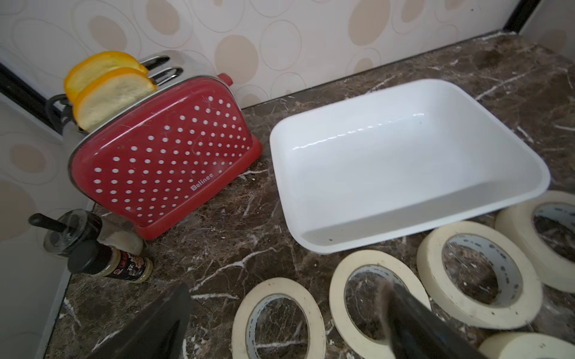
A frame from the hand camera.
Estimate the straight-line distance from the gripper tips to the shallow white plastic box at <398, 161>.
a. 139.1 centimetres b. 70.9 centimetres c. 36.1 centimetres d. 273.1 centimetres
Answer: c
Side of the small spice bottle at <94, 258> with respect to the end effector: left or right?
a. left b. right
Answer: a
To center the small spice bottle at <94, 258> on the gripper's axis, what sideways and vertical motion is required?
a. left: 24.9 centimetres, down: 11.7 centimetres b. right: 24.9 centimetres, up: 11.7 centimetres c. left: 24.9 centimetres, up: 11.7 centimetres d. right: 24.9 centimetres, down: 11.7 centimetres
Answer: a
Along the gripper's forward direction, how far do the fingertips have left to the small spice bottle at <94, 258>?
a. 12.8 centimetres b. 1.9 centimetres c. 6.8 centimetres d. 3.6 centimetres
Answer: a
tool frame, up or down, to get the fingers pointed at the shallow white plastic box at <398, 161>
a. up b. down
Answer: b
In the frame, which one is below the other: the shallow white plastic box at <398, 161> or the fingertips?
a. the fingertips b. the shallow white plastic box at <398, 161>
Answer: a
